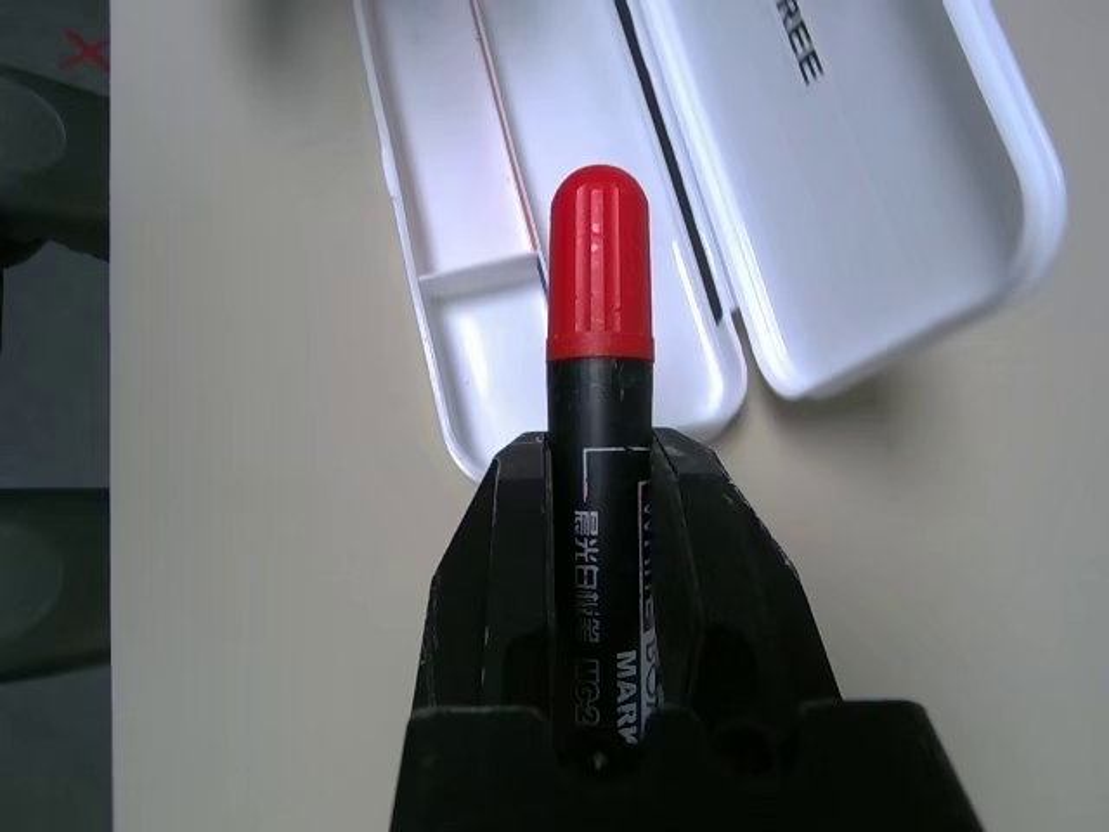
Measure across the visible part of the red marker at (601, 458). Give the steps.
True size ~ 9.6 cm
Edge pixels: (596, 167), (607, 761)
Size in the image = sqrt((607 - 596)**2 + (761 - 167)**2) = 594 px
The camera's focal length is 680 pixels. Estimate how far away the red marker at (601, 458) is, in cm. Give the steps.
Depth = focal length * true size / size in the image = 680 * 9.6 / 594 = 11.0 cm
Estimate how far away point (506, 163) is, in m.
0.214
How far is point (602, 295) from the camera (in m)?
0.113
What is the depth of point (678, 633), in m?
0.085
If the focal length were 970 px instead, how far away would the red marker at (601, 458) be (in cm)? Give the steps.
Depth = focal length * true size / size in the image = 970 * 9.6 / 594 = 15.7 cm
